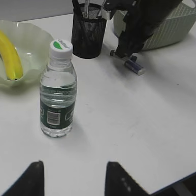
How wide must the gripper open to fit around the bottle located at (x=57, y=91)? Answer in millimetres. A rough figure will do. Don't use digits.
Fifty-five millimetres.
From the camera, how far is the bottle located at (x=57, y=91)? Answer in millimetres. A rough figure will do. Don't use digits.
Three hundred fifty-eight millimetres.
